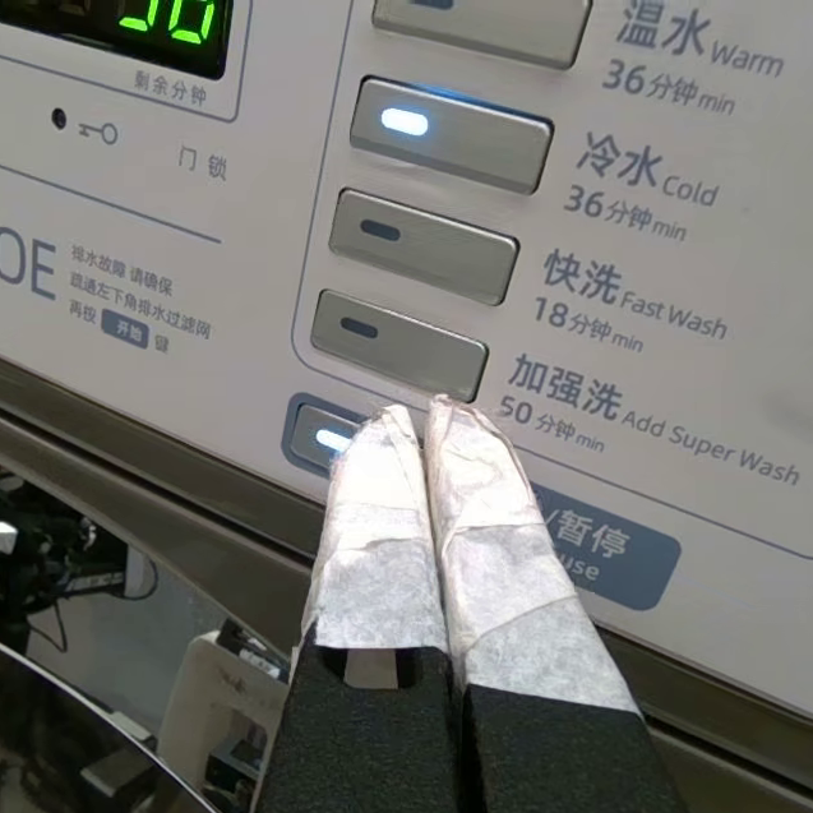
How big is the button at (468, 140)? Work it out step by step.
Actual size ~ 2.9 cm
Opposite edges: (354, 112), (544, 159)
Size in pixels = sqrt((544 - 354)**2 + (159 - 112)**2) = 196 px
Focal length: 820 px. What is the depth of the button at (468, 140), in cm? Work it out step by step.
Depth = focal length * actual size / size in pixels = 820 * 2.9 / 196 = 12.1 cm
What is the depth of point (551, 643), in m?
0.084
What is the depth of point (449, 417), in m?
0.125
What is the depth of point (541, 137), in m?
0.112
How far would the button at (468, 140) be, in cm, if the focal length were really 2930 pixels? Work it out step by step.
Depth = focal length * actual size / size in pixels = 2930 * 2.9 / 196 = 43.4 cm
